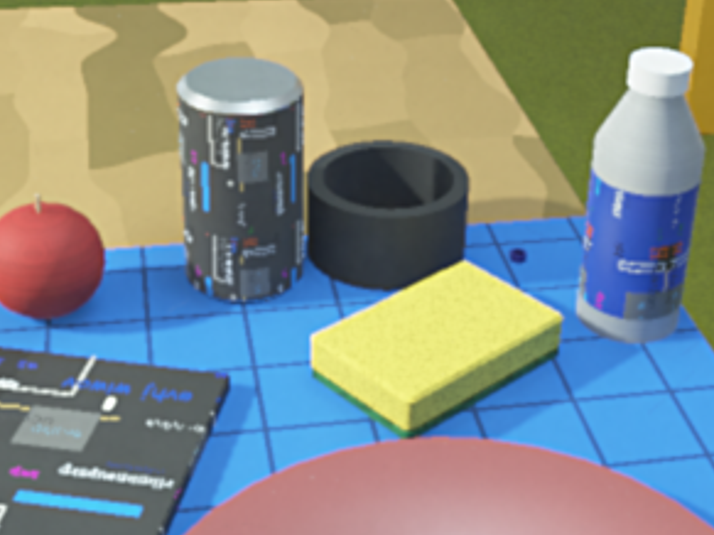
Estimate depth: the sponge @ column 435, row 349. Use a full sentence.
Seen from the camera, the sponge @ column 435, row 349 lies at a depth of 27.9 inches.
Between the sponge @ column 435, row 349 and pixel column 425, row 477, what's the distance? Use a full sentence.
As the crow flies, the sponge @ column 435, row 349 to pixel column 425, row 477 is 3.2 inches.
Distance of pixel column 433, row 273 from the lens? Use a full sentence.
From the lens, pixel column 433, row 273 is about 31.7 inches away.
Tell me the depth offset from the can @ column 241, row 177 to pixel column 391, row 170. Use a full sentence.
In this image, pixel column 391, row 170 is behind the can @ column 241, row 177 by roughly 4.5 inches.
